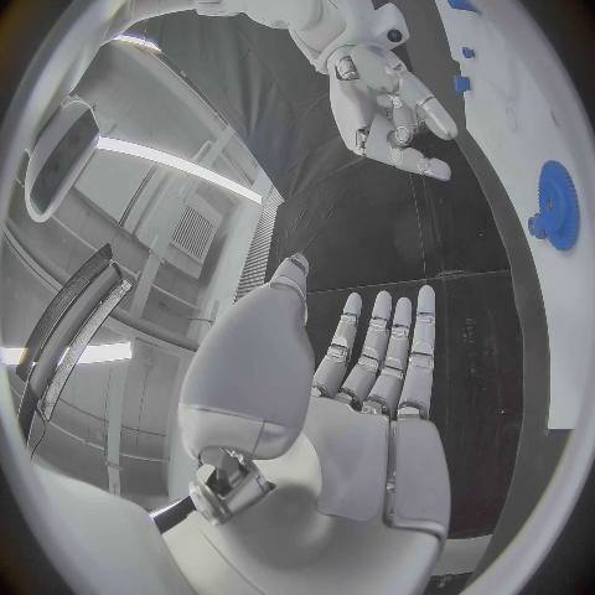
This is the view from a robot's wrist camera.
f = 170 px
- Tell me the distance from the viewpoint to the surface at (334, 175).
Options: 1.07 metres | 0.54 metres | 2.13 metres
- 1.07 metres
- Depth order question: does the surface at (158, 223) come after the surface at (233, 216) going away from the camera?
Options: No | Yes
- No
- How much distance separates the camera from the surface at (197, 299)?
Options: 1.98 metres | 3.28 metres
- 1.98 metres
- How far off is the surface at (201, 198) from whoever took this picture?
Options: 1.03 metres | 1.86 metres | 3.37 metres | 0.57 metres
- 1.86 metres
- So is the surface at (279, 144) further from the camera than 0.55 metres, would you say?
Options: Yes | No
- Yes
- need distance the surface at (197, 299) to the surface at (158, 223)
Options: 0.92 metres | 3.00 metres | 1.66 metres | 0.51 metres
- 0.92 metres
- If I'm looking through this camera, how far away is the surface at (293, 208)?
Options: 0.66 metres | 1.27 metres
- 1.27 metres
